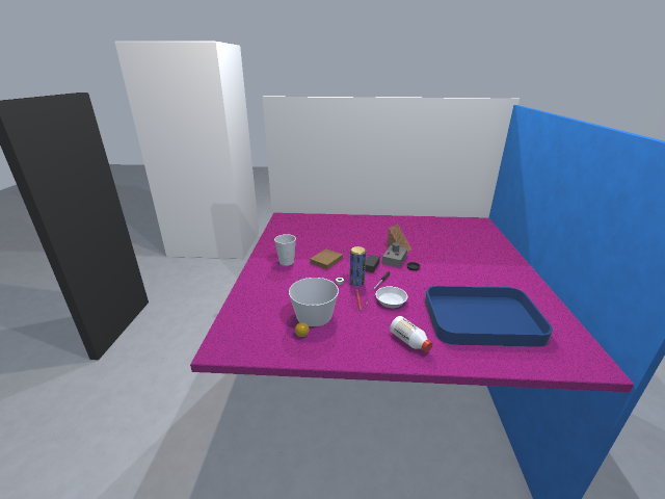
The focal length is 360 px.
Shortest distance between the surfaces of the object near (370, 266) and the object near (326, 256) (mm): 103 mm
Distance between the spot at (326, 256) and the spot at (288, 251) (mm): 157 mm
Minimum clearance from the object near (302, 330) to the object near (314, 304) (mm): 18 mm
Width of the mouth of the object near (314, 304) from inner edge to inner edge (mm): 144 mm
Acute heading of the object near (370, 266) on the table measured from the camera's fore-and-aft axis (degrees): 23 deg
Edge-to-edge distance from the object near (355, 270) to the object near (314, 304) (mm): 132 mm
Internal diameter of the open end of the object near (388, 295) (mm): 98 mm
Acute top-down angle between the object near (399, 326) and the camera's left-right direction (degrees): 53 deg
